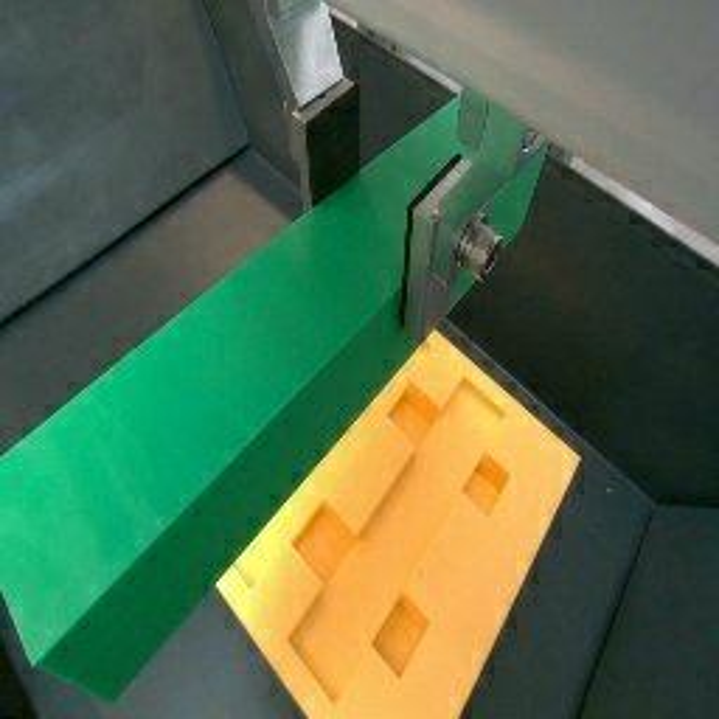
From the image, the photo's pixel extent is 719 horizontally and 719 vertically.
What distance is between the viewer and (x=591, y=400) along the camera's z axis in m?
0.381

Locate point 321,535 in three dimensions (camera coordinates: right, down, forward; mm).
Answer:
(-22, 97, 320)

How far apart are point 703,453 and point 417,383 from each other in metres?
0.221

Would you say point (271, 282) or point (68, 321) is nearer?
point (271, 282)

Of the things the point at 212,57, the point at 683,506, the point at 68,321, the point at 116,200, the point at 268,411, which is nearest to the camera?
the point at 268,411

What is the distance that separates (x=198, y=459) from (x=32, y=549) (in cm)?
3.3

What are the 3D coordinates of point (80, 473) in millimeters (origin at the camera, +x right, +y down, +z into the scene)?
(-57, 18, 91)

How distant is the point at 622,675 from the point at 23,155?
0.613 meters

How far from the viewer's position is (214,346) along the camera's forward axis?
0.109 metres

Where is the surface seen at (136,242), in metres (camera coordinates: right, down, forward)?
(-0.239, -0.097, 0.483)

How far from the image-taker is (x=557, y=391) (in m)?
0.401

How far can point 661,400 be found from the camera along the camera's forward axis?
0.339 meters

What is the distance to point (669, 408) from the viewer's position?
337mm

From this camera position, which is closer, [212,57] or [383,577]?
[383,577]

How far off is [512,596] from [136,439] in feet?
0.868

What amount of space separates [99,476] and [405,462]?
0.255 meters

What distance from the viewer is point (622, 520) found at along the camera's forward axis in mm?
369

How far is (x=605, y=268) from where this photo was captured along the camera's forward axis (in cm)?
33.0

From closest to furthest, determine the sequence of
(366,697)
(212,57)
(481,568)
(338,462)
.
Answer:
(366,697) < (481,568) < (338,462) < (212,57)

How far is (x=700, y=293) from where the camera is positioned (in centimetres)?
29.4

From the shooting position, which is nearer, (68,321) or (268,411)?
(268,411)

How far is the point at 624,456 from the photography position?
37.9 centimetres

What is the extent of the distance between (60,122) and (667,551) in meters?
0.629
